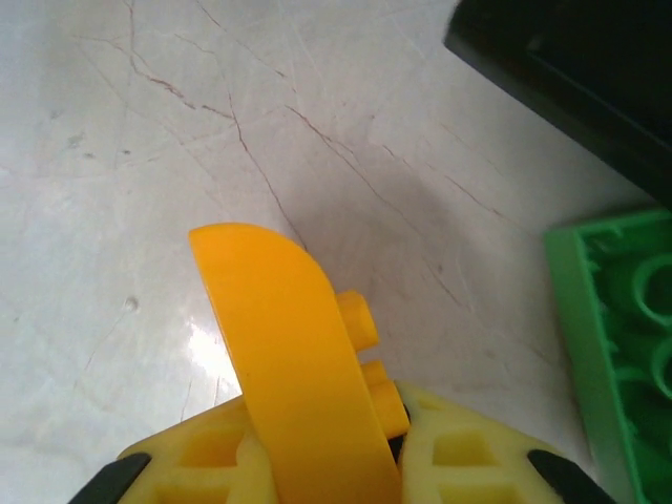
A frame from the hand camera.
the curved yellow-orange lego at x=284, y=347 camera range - 3 inches
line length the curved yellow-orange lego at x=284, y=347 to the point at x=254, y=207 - 2 inches
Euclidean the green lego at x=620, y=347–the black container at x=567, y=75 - 2 inches
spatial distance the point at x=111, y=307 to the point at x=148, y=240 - 1 inch
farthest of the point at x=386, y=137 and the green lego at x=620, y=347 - the point at x=386, y=137
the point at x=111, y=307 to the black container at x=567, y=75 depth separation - 2 inches
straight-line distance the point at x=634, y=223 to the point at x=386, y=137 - 2 inches
